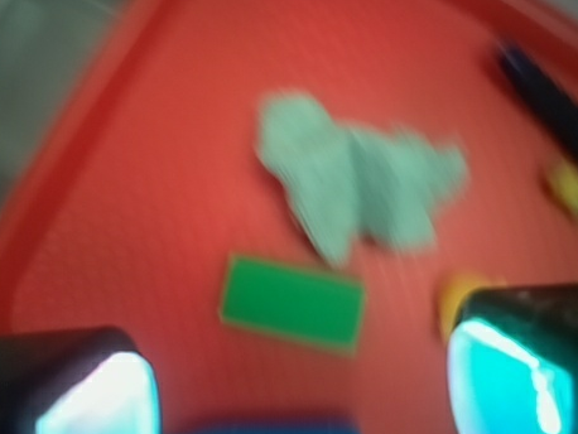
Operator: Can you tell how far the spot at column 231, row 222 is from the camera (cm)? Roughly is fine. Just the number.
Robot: 21
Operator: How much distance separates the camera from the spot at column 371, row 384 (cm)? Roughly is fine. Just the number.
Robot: 20
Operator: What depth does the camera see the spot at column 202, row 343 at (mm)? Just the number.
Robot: 200
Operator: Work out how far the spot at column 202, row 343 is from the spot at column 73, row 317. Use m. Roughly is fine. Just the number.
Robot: 0.06
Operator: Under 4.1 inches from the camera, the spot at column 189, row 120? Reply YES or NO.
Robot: NO.
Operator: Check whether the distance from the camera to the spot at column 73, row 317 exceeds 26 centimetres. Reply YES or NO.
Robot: NO.
